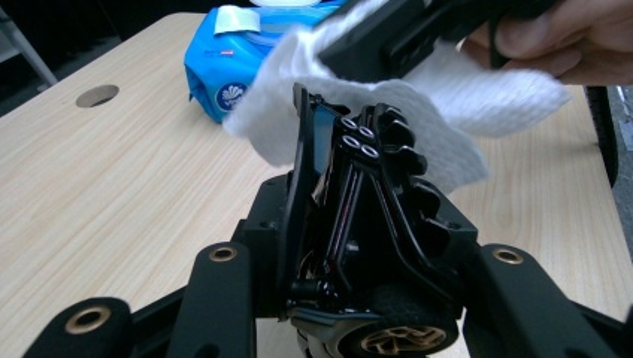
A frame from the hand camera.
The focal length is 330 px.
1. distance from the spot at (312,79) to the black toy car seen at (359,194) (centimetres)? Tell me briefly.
It's about 3.8 cm.
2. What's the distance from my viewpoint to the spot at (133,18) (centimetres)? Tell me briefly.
It's 106.0 cm away.
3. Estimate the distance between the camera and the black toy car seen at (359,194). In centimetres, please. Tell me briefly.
Somewhere near 7.7 cm.
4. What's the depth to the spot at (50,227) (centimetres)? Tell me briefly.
I'd estimate 25.6 cm.
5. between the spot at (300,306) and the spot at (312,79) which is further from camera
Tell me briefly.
The spot at (312,79) is the farther one.
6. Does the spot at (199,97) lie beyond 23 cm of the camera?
Yes.
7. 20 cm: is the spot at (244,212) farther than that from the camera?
Yes.
